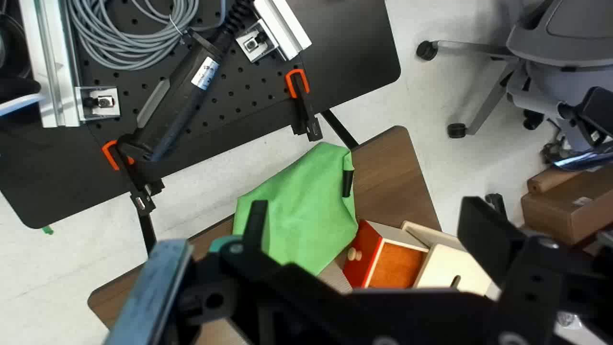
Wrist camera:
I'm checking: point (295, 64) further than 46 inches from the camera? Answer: no
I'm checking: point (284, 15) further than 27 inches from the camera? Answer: no
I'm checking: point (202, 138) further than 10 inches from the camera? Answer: yes
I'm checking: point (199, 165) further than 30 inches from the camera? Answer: yes
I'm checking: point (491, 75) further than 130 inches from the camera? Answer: no
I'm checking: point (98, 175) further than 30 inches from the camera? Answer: no
